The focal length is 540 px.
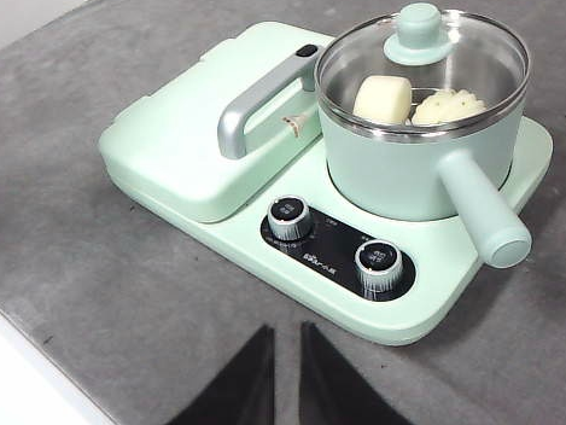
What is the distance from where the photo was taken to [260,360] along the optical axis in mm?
101

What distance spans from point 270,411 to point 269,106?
38.0 centimetres

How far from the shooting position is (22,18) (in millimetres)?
1490

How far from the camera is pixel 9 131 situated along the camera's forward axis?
0.71 metres

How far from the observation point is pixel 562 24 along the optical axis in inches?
26.16

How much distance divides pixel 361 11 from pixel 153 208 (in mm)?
451

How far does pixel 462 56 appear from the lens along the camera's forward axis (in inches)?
17.14

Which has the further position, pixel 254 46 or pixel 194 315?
pixel 254 46

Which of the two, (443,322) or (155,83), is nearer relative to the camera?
(443,322)

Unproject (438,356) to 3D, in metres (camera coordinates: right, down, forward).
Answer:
(0.114, 0.106, 0.401)

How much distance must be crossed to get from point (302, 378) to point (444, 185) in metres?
0.29

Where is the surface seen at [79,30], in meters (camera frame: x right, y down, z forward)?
(-0.327, -0.292, 0.878)

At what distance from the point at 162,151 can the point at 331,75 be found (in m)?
0.16

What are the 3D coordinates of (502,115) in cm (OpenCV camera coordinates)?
(14.8, -6.6, 36.8)

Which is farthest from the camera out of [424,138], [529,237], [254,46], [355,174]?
[254,46]

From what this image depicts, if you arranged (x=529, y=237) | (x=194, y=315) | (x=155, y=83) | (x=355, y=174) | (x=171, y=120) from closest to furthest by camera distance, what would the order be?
(x=529, y=237) → (x=355, y=174) → (x=194, y=315) → (x=171, y=120) → (x=155, y=83)

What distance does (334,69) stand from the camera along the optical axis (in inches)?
17.25

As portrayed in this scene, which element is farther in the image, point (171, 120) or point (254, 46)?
point (254, 46)

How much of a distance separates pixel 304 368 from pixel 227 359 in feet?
1.11

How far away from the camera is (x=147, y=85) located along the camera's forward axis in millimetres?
732

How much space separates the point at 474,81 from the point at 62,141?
0.48 meters

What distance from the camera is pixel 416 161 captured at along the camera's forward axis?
14.78 inches

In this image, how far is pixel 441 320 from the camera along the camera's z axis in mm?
385
